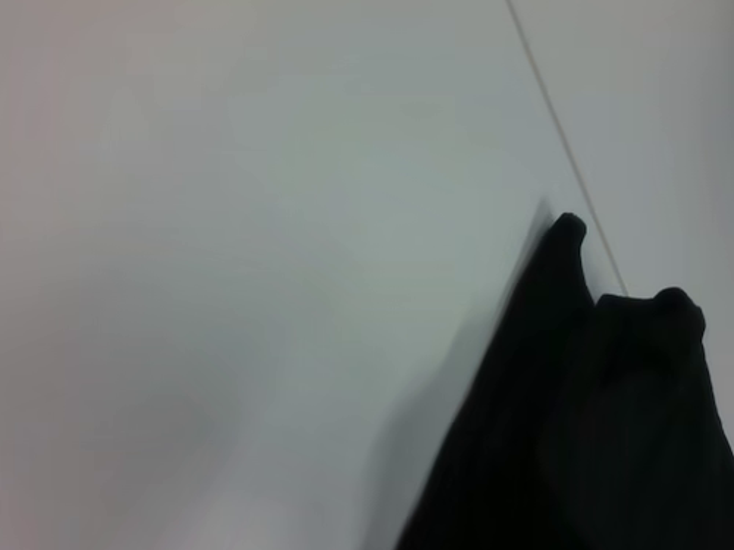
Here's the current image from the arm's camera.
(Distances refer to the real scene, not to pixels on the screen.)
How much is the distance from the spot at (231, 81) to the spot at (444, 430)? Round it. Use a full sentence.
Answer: The spot at (231, 81) and the spot at (444, 430) sit about 5 inches from each other.
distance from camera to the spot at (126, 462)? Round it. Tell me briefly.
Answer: The depth of the spot at (126, 462) is 6 inches.
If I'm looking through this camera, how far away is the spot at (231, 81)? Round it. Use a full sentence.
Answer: In camera coordinates, the spot at (231, 81) has a depth of 8 inches.
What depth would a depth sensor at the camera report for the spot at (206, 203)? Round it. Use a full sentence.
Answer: In this image, the depth of the spot at (206, 203) is roughly 7 inches.
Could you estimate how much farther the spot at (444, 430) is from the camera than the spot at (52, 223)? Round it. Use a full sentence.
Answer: The additional distance from the camera to the spot at (444, 430), beyond the spot at (52, 223), is 4 inches.
